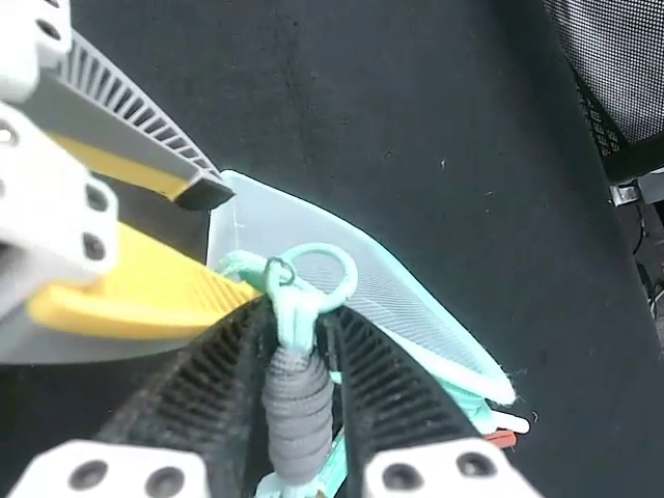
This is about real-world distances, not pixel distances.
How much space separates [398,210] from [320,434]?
0.274 metres

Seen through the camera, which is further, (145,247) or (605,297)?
(605,297)

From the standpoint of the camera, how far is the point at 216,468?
0.079 metres

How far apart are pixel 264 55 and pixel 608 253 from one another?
37.9cm

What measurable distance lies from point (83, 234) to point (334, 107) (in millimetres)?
321

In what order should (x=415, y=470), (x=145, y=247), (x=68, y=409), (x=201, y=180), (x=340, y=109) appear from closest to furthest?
(x=415, y=470) → (x=145, y=247) → (x=201, y=180) → (x=68, y=409) → (x=340, y=109)

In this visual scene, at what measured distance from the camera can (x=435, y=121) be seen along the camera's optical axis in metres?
0.422

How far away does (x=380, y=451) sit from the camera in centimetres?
8.1

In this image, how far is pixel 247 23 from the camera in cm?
37.2

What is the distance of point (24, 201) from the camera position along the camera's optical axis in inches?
3.15

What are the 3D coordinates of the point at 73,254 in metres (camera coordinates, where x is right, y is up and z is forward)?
(-0.045, -0.002, 0.084)

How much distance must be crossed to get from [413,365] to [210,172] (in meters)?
0.097

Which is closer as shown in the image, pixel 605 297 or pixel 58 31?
pixel 58 31

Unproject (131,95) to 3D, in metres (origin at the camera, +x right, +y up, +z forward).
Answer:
(-0.056, 0.042, 0.135)

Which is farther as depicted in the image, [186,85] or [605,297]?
[605,297]

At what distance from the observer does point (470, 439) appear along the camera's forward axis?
82mm

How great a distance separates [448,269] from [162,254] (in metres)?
0.318

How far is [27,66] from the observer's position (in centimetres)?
10.2

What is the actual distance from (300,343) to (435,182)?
311mm

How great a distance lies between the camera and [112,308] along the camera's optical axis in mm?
93

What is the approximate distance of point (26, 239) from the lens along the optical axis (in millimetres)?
79

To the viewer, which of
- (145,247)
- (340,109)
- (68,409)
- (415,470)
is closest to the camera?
(415,470)

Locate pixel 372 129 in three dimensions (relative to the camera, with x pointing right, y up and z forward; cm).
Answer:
(4.0, 9.5, 39.6)
